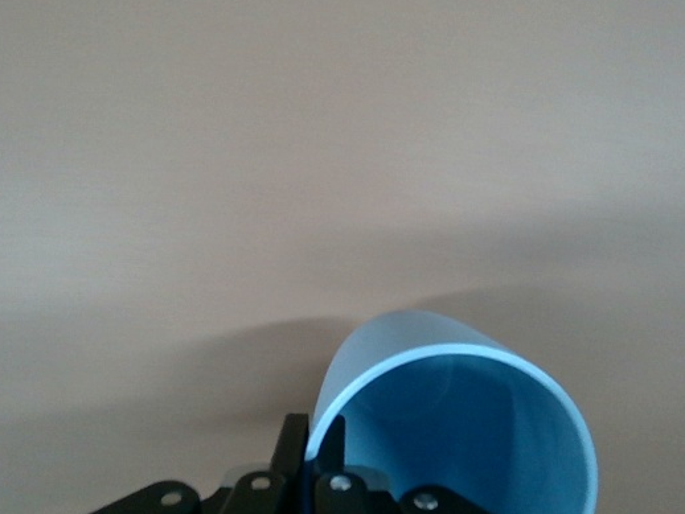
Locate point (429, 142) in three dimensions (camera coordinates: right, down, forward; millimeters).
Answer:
(46, -61, 274)

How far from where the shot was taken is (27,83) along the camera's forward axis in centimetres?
25.0

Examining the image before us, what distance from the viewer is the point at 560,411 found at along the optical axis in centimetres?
14.0

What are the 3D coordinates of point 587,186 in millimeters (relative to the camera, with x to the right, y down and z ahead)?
(137, -39, 286)

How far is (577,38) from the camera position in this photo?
0.282 metres

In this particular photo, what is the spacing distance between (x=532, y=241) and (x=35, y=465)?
11.31 inches

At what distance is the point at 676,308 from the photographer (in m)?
0.295

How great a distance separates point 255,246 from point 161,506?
16.9 cm

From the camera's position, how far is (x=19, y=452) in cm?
25.6

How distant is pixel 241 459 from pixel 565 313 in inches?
7.70

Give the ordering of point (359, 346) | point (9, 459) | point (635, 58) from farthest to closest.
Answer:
point (635, 58) > point (9, 459) > point (359, 346)

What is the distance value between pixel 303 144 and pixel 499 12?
0.128 m

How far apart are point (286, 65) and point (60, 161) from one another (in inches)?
4.82

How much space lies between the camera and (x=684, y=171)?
0.958 ft

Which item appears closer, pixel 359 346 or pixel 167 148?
pixel 359 346

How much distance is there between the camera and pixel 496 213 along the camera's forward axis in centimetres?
28.0

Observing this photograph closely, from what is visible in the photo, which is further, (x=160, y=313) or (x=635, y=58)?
(x=635, y=58)

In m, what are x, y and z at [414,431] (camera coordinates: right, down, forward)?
(0.033, 0.079, 0.229)

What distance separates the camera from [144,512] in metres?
0.107

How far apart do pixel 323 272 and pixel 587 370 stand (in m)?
0.162

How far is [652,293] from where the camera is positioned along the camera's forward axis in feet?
0.961

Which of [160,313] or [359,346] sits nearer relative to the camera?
[359,346]

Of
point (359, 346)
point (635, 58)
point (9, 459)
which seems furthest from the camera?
point (635, 58)
